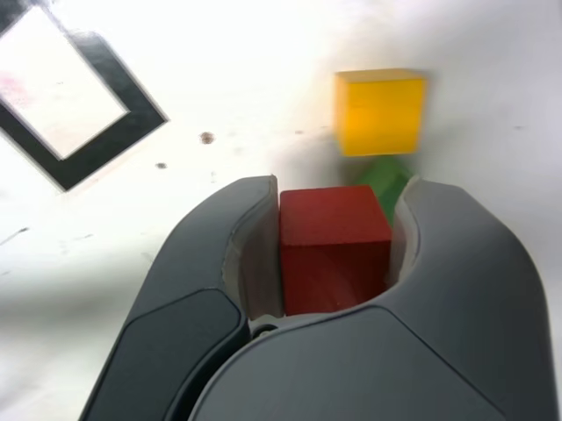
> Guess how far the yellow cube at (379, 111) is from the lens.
17.8 cm
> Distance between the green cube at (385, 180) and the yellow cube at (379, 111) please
4.6 cm
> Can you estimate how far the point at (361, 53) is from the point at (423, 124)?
6.2 cm
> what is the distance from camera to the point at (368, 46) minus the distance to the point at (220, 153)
-3.2 cm
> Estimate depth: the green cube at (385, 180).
20.8 cm
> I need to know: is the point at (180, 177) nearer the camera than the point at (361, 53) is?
no
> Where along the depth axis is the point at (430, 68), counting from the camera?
20.5 cm
